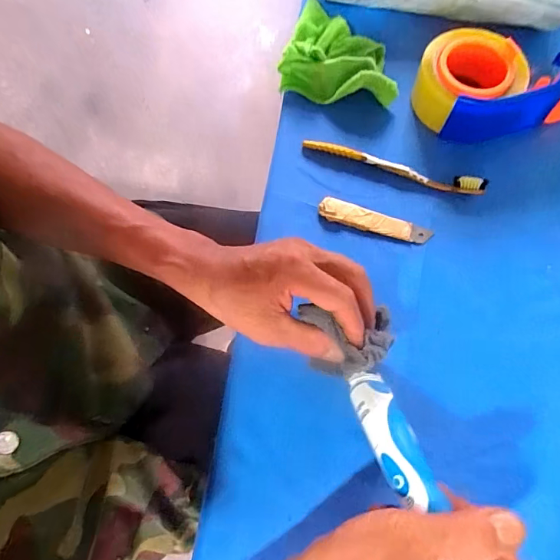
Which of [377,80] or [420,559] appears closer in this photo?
[420,559]

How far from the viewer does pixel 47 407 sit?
35.2 centimetres

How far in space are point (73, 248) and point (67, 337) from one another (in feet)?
0.31

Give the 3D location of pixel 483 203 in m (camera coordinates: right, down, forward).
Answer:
(0.200, -0.075, 0.430)

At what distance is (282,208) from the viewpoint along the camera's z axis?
1.448 ft

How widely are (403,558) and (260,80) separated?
51.20 inches

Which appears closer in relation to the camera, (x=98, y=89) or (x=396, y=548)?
(x=396, y=548)

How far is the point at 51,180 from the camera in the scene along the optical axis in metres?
0.33

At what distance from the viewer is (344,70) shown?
47.0 cm

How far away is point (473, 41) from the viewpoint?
0.44m

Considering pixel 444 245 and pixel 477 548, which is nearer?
pixel 477 548

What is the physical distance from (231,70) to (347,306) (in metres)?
1.21

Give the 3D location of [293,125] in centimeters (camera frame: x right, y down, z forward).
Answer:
(1.4, -16.5, 46.8)

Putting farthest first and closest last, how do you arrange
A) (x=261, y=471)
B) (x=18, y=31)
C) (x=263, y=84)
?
(x=18, y=31)
(x=263, y=84)
(x=261, y=471)

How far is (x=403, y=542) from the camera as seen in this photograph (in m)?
0.25

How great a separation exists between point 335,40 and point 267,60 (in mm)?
929

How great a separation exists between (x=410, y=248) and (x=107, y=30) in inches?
55.50

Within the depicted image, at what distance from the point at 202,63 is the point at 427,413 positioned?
128.0cm

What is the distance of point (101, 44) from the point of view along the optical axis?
1.39 meters

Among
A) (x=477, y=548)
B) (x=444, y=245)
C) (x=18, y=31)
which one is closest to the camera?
(x=477, y=548)

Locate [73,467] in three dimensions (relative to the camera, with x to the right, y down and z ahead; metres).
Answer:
(-0.156, 0.142, 0.331)

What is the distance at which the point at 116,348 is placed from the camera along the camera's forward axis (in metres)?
0.42

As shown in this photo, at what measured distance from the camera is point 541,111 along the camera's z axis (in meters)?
0.44
